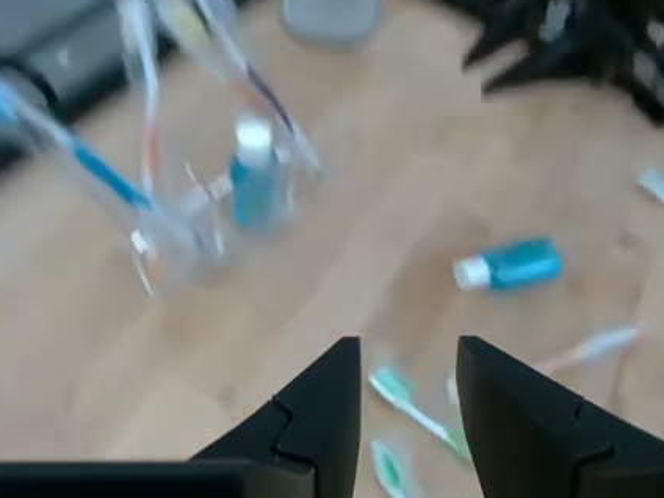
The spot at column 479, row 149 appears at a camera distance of 48.6 cm.
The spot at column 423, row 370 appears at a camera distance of 35.7 cm.
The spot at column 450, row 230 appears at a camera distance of 42.8 cm.
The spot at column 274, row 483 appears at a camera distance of 4.2 cm.
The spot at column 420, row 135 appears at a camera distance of 48.7 cm.
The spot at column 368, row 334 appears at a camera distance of 36.8 cm.
